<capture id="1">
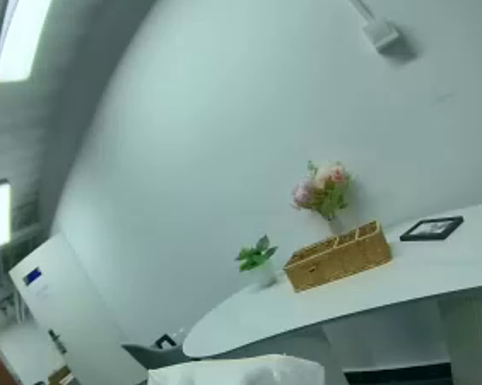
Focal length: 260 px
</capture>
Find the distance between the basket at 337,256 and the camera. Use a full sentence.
Relative to the camera, the basket at 337,256 sits at a depth of 0.731 metres.
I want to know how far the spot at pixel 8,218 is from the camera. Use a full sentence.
Along the camera's viewing axis, the spot at pixel 8,218 is 2.018 metres out.
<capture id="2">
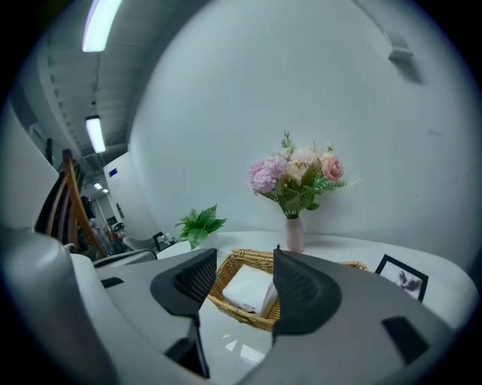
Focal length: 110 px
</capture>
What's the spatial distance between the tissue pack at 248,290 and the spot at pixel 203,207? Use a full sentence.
The tissue pack at 248,290 and the spot at pixel 203,207 sit about 0.543 metres from each other.
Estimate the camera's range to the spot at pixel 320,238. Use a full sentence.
Looking through the camera, the spot at pixel 320,238 is about 0.350 metres away.
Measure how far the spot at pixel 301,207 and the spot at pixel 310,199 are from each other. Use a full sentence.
The distance separating the spot at pixel 301,207 and the spot at pixel 310,199 is roughly 0.035 metres.
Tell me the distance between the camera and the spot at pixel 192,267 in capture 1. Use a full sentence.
The distance between the lens and the spot at pixel 192,267 in capture 1 is 1.552 metres.
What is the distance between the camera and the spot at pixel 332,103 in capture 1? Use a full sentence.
The spot at pixel 332,103 in capture 1 lies at roughly 0.991 metres from the camera.
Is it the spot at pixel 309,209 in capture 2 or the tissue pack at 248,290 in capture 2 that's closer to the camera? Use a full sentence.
Looking at the spot at pixel 309,209 in capture 2 and the tissue pack at 248,290 in capture 2, the camera sits closer to the tissue pack at 248,290 in capture 2.
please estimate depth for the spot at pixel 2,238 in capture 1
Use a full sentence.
The distance from the camera to the spot at pixel 2,238 in capture 1 is 2.162 metres.
